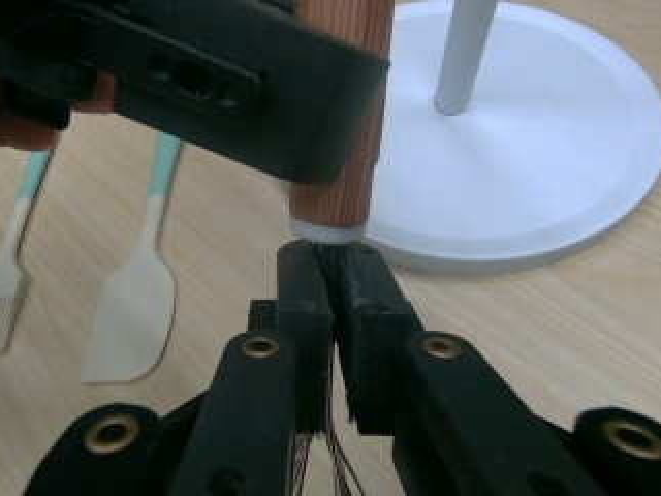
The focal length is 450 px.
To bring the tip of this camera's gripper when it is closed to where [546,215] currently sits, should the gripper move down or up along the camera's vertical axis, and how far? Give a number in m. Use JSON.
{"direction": "up", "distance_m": 0.023}

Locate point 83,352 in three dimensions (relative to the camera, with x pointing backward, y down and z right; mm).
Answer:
(-204, 50, -119)

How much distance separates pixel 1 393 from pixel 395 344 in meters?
0.209

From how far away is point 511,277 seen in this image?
0.214 metres

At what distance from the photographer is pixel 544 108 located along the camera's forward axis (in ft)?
0.835

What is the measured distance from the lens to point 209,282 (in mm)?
221

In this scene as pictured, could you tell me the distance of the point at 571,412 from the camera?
183 mm

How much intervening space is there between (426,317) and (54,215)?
0.216 metres

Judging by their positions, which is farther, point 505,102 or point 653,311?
point 505,102

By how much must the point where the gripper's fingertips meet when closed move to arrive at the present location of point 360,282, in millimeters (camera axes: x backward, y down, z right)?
(26, -2, 8)

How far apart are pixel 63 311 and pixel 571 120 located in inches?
11.14

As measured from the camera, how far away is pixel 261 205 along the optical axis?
0.803 ft

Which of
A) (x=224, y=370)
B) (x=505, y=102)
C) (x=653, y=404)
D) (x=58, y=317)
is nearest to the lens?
(x=224, y=370)

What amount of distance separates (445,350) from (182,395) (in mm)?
152

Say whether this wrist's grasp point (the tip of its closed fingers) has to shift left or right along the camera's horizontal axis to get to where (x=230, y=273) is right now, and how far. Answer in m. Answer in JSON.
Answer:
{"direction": "left", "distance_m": 0.048}

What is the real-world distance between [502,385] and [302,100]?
5.0cm

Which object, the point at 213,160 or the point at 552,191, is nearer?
the point at 552,191

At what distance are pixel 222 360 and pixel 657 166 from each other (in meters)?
0.241

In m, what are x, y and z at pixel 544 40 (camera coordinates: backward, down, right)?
(-0.285, -0.126, 0.129)

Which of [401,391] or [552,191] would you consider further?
[552,191]

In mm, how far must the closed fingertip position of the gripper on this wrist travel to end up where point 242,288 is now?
114

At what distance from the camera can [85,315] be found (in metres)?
0.215

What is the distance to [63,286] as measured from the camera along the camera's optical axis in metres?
0.224

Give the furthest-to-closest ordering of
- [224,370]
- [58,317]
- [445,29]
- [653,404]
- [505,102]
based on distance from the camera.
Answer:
[445,29] → [505,102] → [58,317] → [653,404] → [224,370]

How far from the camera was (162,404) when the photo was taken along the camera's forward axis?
0.190 metres

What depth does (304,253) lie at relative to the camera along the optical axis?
10.3 cm

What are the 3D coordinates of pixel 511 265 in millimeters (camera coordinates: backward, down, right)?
(-211, 8, 81)
